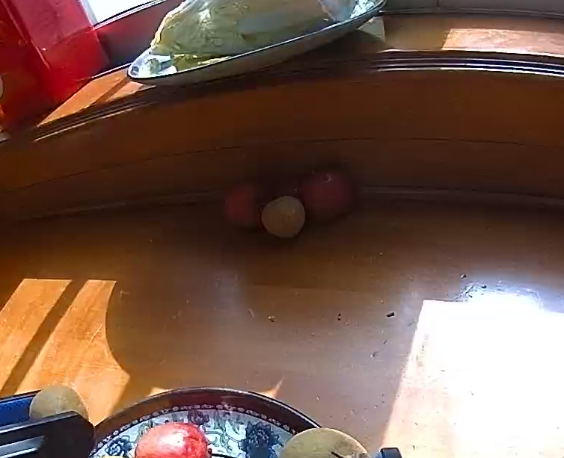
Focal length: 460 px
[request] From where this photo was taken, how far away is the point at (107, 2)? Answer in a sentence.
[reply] Seen from the camera, the point at (107, 2) lies at a depth of 43.3 cm.
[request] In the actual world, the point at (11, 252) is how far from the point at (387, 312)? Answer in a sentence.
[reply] In the real scene, the point at (11, 252) and the point at (387, 312) are separated by 39.1 cm, point to point.
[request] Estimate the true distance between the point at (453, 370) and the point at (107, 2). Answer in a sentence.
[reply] The estimated distance from the point at (107, 2) to the point at (453, 370) is 48.0 cm.
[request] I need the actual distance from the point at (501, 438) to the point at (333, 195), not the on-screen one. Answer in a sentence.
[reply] The distance separating the point at (501, 438) and the point at (333, 195) is roughly 17.0 cm.
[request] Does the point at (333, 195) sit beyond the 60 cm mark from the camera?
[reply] nope
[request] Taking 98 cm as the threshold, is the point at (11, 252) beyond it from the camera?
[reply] nope
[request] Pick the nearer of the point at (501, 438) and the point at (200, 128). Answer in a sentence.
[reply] Out of the point at (501, 438) and the point at (200, 128), closest to the camera is the point at (501, 438).
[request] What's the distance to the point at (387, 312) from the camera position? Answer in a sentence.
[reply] The distance between the lens and the point at (387, 312) is 22.6 cm.
